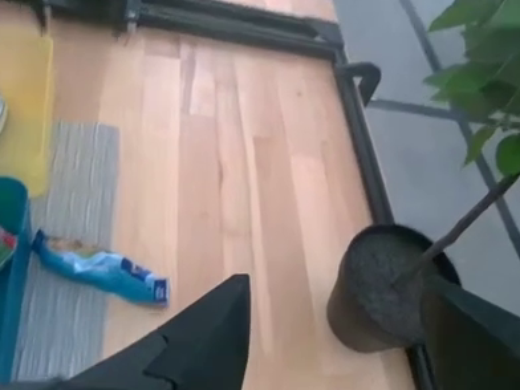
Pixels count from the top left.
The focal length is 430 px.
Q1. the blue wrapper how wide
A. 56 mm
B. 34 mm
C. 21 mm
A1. B.

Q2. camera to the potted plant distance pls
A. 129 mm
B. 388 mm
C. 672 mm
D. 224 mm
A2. B.

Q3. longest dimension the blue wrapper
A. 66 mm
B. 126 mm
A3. B.

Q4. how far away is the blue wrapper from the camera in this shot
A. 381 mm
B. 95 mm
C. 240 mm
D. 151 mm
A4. A.

